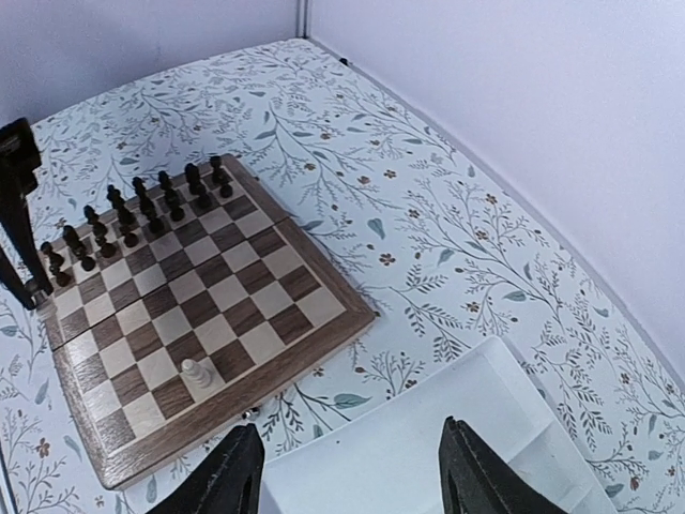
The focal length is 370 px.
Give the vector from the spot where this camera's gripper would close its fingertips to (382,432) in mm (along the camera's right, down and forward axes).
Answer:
(32, 101, 194)

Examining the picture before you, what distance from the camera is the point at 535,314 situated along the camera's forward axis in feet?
1.221

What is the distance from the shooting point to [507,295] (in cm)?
38.5

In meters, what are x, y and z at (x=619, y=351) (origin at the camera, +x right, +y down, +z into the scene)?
(0.337, 0.120, 0.349)

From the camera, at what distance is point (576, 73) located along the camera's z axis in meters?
0.351

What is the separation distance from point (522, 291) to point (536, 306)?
24 mm

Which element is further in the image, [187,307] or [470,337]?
[470,337]

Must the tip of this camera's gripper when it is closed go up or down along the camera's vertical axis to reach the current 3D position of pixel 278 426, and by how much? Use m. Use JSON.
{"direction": "down", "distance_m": 0.094}

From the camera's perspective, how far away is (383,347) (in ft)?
1.106

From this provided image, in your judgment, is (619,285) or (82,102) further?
(82,102)

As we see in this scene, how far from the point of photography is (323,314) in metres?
0.324

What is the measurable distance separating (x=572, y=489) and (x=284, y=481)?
0.270 m

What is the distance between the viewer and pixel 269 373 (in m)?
0.287

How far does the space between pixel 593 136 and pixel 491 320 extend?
0.883ft

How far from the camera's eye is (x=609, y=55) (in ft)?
0.992

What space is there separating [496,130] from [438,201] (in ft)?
0.544

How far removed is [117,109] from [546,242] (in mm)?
737

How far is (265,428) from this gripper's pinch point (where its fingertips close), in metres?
0.222

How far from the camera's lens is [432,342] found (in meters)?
0.345

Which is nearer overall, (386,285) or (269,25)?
(386,285)

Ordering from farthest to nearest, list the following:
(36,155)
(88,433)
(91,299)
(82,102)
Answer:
(82,102)
(91,299)
(88,433)
(36,155)

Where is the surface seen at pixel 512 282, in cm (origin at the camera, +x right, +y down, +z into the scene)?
(19.7, 3.3, 39.6)

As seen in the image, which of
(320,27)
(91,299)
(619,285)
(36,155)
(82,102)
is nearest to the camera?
(36,155)

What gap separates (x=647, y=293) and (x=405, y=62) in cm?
54.4

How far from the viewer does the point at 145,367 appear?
0.898 feet

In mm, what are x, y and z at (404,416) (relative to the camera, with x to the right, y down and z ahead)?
(53, 142, 297)

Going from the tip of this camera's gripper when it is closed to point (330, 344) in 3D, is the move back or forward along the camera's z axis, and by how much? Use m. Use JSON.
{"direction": "forward", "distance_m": 0.215}
